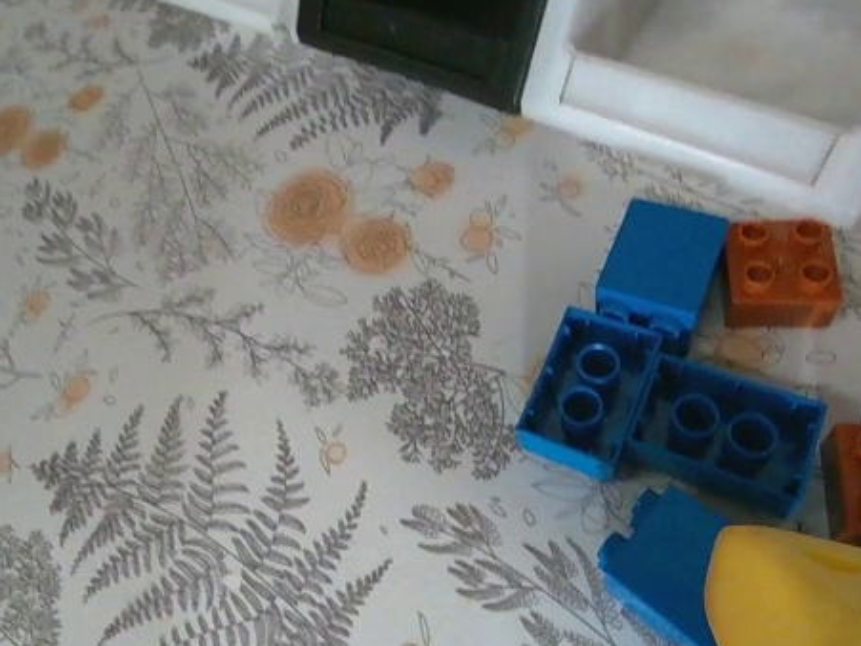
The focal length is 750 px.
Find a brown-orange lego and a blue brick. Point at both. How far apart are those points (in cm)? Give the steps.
Brown-orange lego: pixel (783, 278), depth ≈ 23.8 cm
Blue brick: pixel (581, 415), depth ≈ 24.4 cm
Gap in the image plane ≈ 7.8 cm
Depth gap = 24.4 − 23.8 = 0.6 cm
Straight-line distance = √(gap in the image plane² + depth gap²) = √(7.8² + 0.6²) = 7.8 cm
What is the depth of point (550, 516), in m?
0.242
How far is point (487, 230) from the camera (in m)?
0.304
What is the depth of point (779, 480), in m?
0.213
